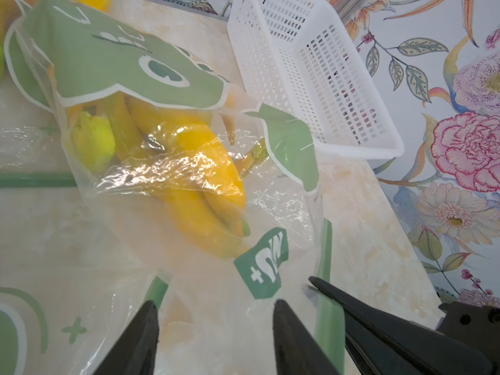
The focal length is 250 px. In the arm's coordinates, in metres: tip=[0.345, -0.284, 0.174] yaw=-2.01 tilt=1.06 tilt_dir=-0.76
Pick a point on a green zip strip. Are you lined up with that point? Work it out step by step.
Green zip strip: pixel (330, 330)
Spot straight below the gripper: (126, 317)
Offset right in the picture ≈ 0.072 m
Offset up in the picture ≈ -0.006 m
Picture right, in the arm's axes = (cos(yaw), sin(yaw)) = (cos(-2.01), sin(-2.01)) = (-0.425, -0.905)
Picture up, in the arm's axes = (-sin(yaw), cos(yaw)) = (0.905, -0.425)
Move = offset right * picture right + offset up * picture up = 0.072 * (-0.425, -0.905) + (-0.006) * (0.905, -0.425) = (-0.036, -0.063) m
Goal = tip + move = (0.345, -0.284) + (-0.036, -0.063) = (0.309, -0.347) m
Distance to move = sqrt((-0.036)^2 + (-0.063)^2) = 0.073 m
Lined up (within 0.02 m)? 0.073 >= 0.02, so no
